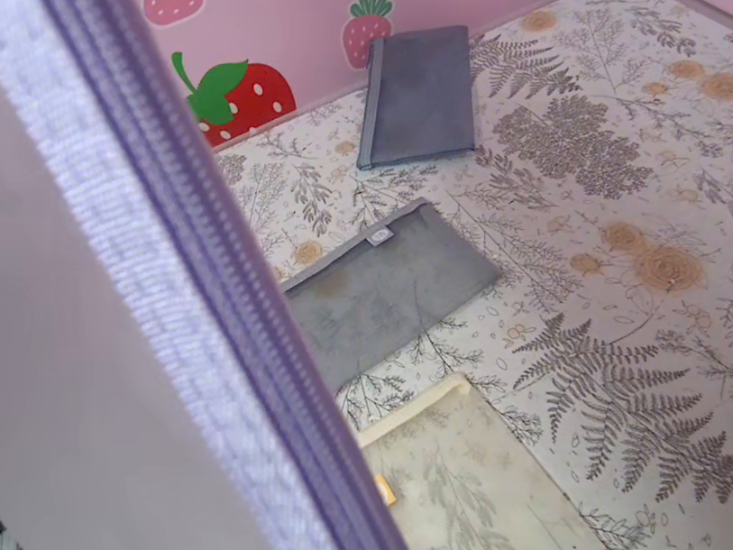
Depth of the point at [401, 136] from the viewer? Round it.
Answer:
Approx. 0.63 metres
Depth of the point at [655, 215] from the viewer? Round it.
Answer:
Approx. 0.52 metres
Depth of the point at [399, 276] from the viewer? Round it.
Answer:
Approx. 0.53 metres
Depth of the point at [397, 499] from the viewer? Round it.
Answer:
Approx. 0.41 metres
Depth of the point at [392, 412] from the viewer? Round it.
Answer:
Approx. 0.44 metres
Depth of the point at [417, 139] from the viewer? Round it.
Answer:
Approx. 0.63 metres
